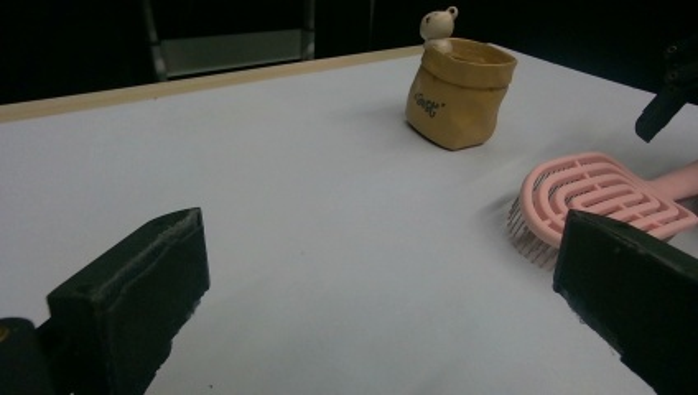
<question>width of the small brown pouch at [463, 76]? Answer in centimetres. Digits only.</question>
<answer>7.5</answer>
